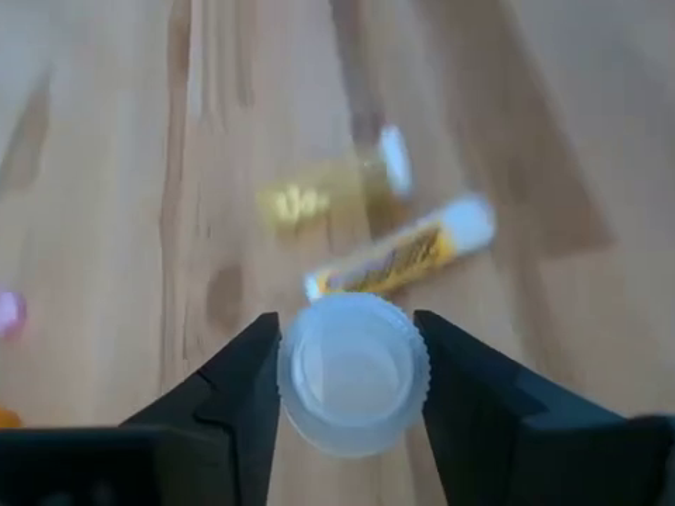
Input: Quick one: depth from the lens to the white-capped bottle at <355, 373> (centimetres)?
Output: I'd say 8.9 centimetres.
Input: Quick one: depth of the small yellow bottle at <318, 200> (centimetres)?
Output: I'd say 20.2 centimetres.
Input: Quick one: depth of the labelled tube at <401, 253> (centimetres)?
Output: I'd say 17.0 centimetres.
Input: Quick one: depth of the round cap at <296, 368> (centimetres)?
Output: I'd say 9.0 centimetres.
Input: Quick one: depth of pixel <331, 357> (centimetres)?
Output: I'd say 9.0 centimetres.
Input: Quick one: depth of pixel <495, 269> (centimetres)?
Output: I'd say 17.6 centimetres.
